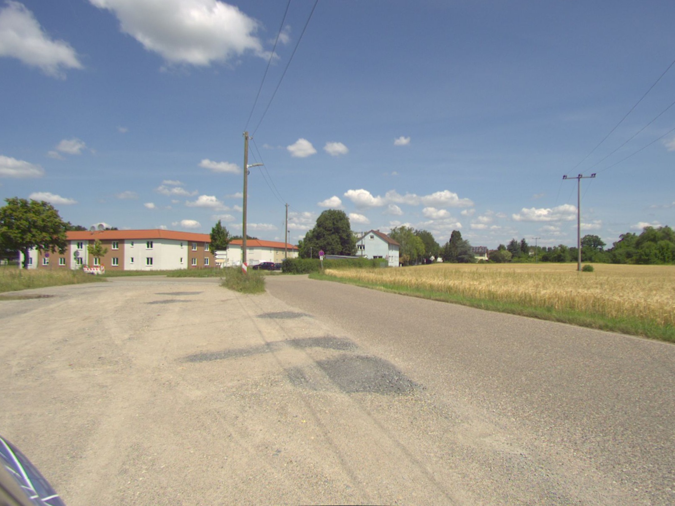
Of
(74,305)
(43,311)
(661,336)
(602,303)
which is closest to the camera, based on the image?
(661,336)

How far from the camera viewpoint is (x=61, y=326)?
10379mm

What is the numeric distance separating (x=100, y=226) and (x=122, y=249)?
900 cm

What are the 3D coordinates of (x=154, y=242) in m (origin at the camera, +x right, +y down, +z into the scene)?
(-31.38, -1.72, 73.12)

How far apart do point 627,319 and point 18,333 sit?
1253cm

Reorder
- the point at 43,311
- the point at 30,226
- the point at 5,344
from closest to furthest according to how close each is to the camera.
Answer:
the point at 5,344, the point at 43,311, the point at 30,226

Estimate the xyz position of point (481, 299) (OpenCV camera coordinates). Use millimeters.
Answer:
(4583, 1432, 13260)

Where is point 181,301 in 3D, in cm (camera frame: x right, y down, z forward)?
(-588, 179, 1610)

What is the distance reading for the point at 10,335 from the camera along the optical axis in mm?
9112

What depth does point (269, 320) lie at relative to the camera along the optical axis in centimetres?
1024

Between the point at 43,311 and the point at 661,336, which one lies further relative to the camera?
the point at 43,311

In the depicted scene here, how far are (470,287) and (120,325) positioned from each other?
11.1 meters

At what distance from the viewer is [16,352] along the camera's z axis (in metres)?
7.20

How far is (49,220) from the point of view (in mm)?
55362

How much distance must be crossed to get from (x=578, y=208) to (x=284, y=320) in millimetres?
55493

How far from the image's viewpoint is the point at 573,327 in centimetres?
818

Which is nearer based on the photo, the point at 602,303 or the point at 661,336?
the point at 661,336

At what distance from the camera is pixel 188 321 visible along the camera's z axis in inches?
413

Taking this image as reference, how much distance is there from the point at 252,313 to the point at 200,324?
2.01 m

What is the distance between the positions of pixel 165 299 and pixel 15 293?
463 inches

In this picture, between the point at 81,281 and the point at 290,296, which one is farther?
the point at 81,281

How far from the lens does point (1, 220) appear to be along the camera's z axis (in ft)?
173

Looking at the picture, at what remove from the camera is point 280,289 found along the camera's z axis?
21489mm
